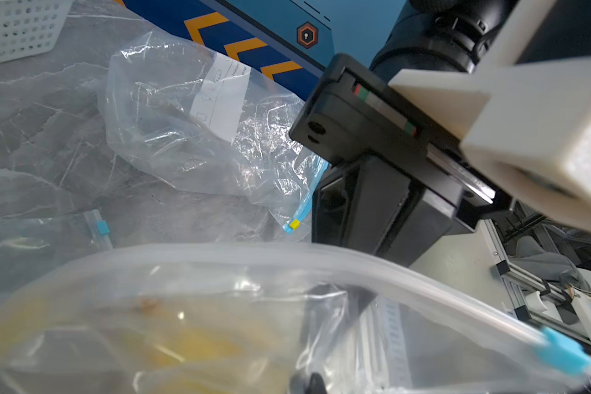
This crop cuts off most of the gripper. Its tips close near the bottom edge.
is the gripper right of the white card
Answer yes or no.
Yes.

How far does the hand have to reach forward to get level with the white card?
Around 31.6cm.

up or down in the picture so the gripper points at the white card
Up.

